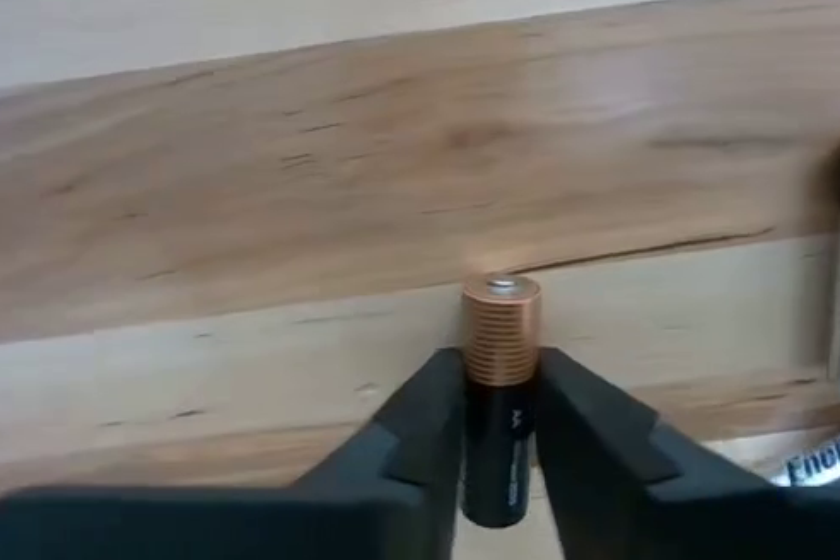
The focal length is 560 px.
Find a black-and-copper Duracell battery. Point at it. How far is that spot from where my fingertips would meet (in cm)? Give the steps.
Where the fingertips would meet: pixel (503, 376), depth ≈ 11.0 cm
Black-and-copper Duracell battery: pixel (501, 294), depth ≈ 9.5 cm
Ahead = object depth − fingertip depth = 9.5 − 11.0 = -1.5 cm
Right of the fingertips ≈ -0.2 cm
Down from the fingertips ≈ -1.7 cm
Total distance = √(ahead² + right² + down²) = √((-1.5)² + (-0.2)² + (-1.7)²) = 2.3 cm
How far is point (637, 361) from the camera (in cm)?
10.9
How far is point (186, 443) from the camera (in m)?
0.110
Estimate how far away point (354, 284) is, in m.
0.100
